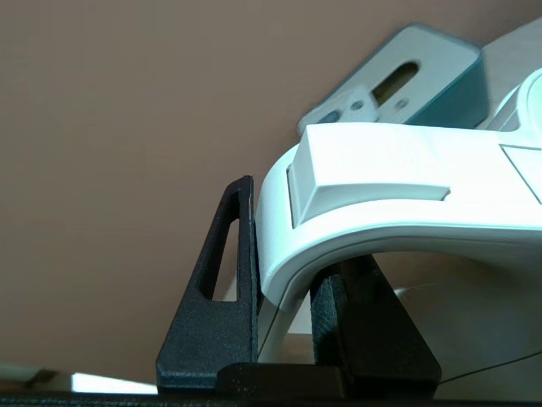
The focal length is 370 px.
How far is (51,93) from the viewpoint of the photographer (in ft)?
1.145

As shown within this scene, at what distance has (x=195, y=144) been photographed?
437 millimetres

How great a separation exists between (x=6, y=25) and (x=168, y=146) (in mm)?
185

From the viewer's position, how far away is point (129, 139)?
0.405m

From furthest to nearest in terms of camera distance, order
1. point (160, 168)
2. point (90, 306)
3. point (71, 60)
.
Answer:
point (90, 306)
point (160, 168)
point (71, 60)

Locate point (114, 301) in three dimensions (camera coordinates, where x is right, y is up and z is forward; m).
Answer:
(-0.237, -0.148, 0.540)

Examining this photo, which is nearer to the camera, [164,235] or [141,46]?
[141,46]

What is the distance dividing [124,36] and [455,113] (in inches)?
13.32

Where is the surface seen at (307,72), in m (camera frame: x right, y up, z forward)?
(0.042, 0.154, 0.438)

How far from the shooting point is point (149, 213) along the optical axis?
471mm

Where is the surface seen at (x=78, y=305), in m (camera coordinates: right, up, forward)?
(-0.283, -0.150, 0.521)

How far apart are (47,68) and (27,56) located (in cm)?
1.8

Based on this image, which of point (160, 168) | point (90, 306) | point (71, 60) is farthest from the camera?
point (90, 306)

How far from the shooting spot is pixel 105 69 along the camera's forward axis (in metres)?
0.355

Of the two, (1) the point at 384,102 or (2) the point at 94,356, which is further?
(2) the point at 94,356

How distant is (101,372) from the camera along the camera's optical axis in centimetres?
63.3

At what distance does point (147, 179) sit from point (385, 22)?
0.337 meters

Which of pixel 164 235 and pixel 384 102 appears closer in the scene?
pixel 384 102

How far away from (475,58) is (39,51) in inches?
16.00

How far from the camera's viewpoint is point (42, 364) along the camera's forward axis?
575mm

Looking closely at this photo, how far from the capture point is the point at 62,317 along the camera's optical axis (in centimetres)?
52.5

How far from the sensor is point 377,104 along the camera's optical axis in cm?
40.6

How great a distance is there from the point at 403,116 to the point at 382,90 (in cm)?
5.3
